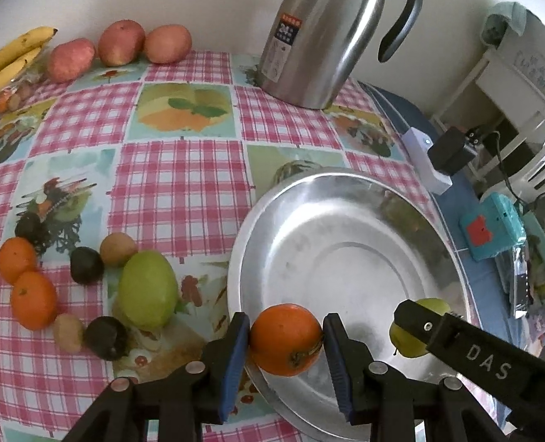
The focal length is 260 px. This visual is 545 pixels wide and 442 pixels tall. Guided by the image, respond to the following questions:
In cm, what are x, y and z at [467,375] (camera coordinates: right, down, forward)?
(6.9, 5.2, 5.7)

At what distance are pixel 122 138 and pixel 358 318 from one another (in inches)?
10.85

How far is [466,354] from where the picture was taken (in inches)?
2.50

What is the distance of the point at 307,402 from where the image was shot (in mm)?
136

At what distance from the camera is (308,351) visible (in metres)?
0.097

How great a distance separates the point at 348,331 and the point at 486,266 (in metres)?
0.298

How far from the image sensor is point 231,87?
0.307 m

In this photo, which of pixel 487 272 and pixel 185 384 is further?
pixel 487 272

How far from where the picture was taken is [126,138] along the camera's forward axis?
216 millimetres

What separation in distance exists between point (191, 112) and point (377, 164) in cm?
23.3

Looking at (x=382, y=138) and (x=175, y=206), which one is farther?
(x=382, y=138)

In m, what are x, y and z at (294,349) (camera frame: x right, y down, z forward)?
(0.009, 0.053, 0.095)

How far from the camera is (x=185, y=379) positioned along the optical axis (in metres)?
0.063

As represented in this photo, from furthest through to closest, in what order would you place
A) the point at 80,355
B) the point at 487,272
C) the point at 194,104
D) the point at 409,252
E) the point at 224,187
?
the point at 487,272, the point at 194,104, the point at 409,252, the point at 224,187, the point at 80,355

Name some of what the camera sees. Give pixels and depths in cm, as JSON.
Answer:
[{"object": "round orange tangerine", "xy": [285, 338], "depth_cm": 9.6}, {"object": "big round stainless steel basin", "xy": [345, 259], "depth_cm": 21.5}]

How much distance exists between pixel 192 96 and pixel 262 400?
0.314m

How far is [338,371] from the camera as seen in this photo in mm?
77

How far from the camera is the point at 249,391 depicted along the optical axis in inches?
5.48
